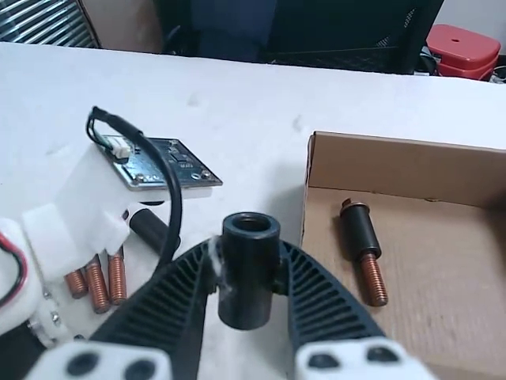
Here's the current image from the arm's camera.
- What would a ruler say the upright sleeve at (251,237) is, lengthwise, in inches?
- 1.6 inches
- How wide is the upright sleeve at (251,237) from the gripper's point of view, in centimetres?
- 2.1 centimetres
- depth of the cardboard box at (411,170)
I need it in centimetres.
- 30.3 centimetres
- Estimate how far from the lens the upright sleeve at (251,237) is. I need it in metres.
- 0.112 metres
